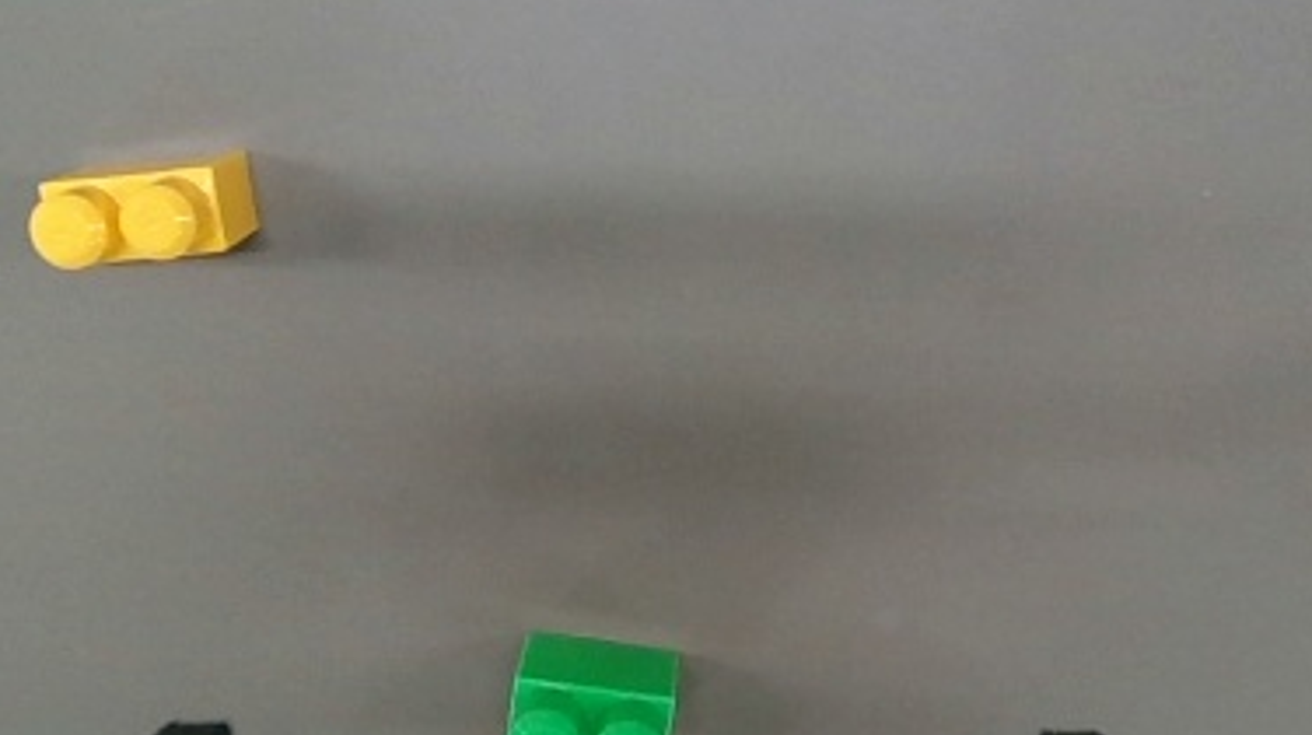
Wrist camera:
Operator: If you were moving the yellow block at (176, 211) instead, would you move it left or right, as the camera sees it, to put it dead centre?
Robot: right
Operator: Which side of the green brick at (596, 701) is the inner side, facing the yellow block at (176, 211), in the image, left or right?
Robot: left
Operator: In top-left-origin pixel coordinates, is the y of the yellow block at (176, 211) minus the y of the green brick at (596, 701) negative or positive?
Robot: negative
